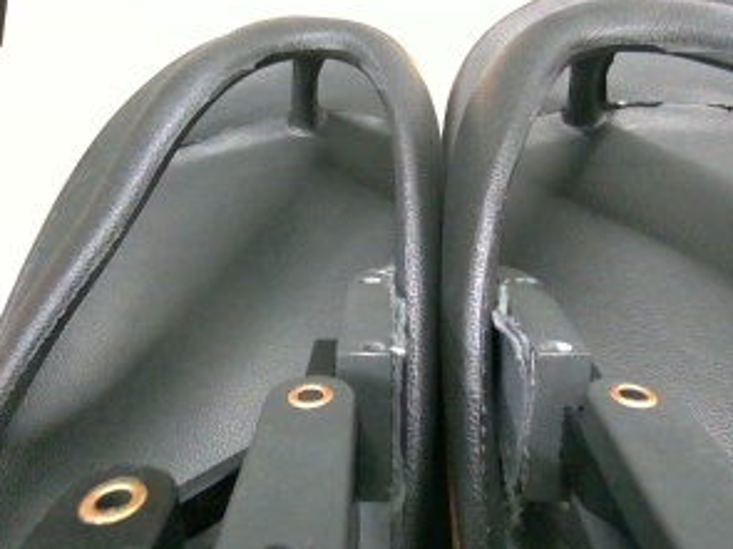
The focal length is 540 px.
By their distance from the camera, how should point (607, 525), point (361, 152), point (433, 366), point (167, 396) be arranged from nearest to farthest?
point (607, 525), point (433, 366), point (167, 396), point (361, 152)

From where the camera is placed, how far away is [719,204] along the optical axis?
0.139m

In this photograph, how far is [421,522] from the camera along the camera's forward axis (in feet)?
0.257

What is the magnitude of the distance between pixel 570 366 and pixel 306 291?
0.250 ft

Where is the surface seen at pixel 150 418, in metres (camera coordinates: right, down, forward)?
(-0.046, 0.031, 0.117)

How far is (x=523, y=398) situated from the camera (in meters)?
0.073

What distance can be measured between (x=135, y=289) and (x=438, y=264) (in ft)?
0.287

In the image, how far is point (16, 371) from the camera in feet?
0.344

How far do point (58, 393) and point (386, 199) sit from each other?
93 millimetres

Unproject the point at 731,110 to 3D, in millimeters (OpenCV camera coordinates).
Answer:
(112, -50, 159)

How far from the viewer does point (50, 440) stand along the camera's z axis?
0.115m

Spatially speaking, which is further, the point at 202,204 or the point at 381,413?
the point at 202,204

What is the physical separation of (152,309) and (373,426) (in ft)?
0.275

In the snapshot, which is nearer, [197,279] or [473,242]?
[473,242]

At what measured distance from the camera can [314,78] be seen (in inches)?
6.20

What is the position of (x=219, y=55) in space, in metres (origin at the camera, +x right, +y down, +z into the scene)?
(-0.032, -0.047, 0.119)

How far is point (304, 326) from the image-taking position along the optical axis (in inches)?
5.03

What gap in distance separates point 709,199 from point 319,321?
0.109 m

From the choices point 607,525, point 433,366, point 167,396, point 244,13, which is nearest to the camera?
point 607,525

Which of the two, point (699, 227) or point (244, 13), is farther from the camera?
point (244, 13)

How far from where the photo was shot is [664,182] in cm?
14.7

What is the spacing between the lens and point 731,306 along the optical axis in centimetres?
11.8

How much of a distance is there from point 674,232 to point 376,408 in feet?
0.344
